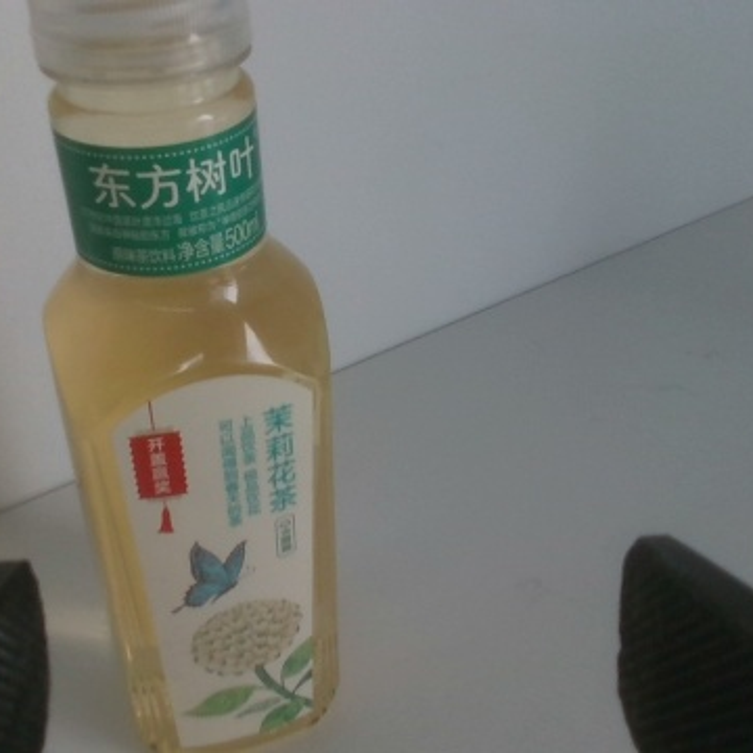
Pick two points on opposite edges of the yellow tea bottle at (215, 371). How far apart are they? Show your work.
True size: about 6.2 cm
Edge pixels: (56, 381), (329, 364)
Size in the image = sqrt((329 - 56)^2 + (381 - 364)^2) = 274 px
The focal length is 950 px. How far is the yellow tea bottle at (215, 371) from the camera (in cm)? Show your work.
Distance = focal length * true size / size in the image = 950 * 6.2 / 274 = 21.5 cm
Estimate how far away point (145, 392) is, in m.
0.199
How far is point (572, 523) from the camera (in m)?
0.349
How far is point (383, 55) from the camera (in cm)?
35.1
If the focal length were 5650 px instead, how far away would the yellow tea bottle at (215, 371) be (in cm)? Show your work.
Distance = focal length * true size / size in the image = 5650 * 6.2 / 274 = 127.8 cm
